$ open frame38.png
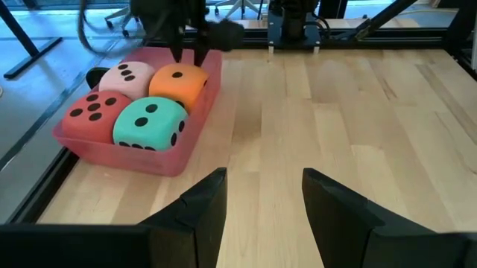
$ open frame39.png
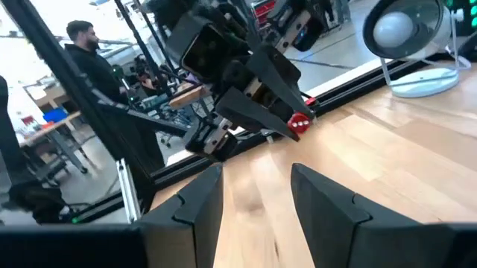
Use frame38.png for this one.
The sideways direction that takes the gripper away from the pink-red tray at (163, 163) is right.
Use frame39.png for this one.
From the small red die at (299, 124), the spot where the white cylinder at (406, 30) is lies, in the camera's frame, 22.9cm right, 16.1cm up and 21.1cm forward.
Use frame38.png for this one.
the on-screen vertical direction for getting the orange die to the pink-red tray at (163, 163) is down
